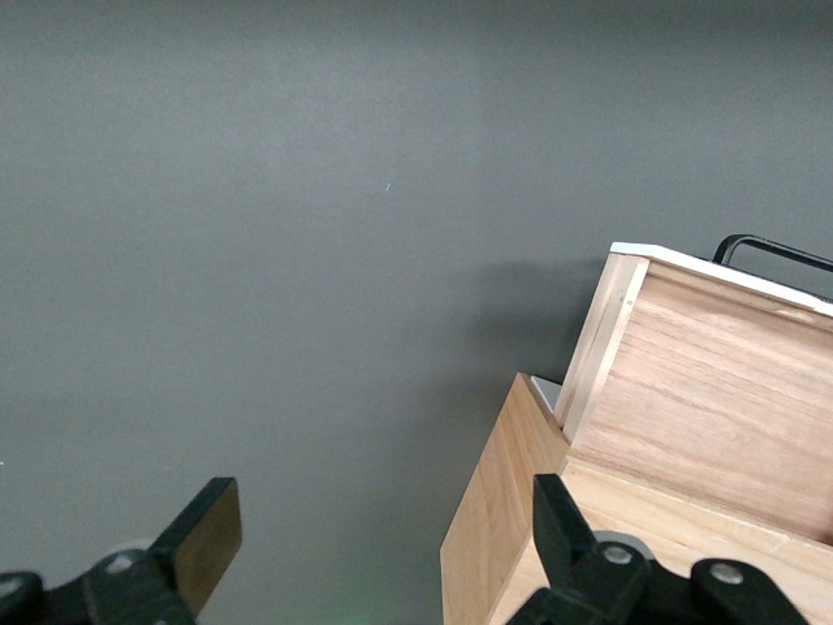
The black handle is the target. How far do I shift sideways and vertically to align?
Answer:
268mm right; 103mm up
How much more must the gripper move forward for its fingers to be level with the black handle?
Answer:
roughly 259mm
